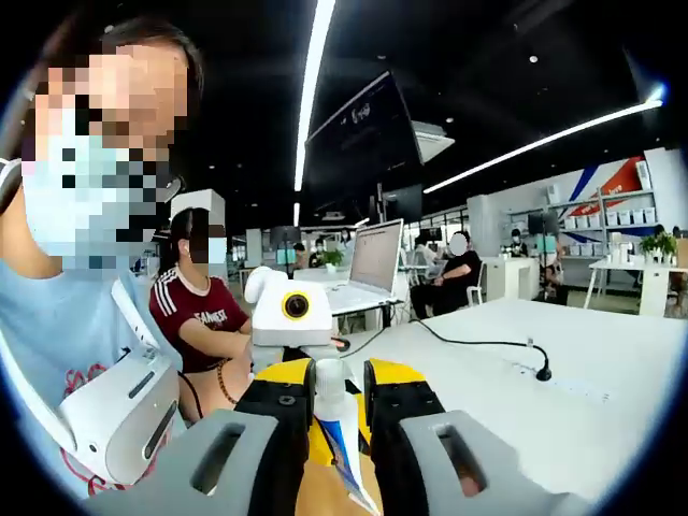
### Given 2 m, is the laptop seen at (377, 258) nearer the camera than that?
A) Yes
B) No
A) Yes

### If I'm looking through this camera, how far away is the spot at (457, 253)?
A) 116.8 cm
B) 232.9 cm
B) 232.9 cm

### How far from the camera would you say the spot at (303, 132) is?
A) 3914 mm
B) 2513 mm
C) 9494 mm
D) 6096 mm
B) 2513 mm

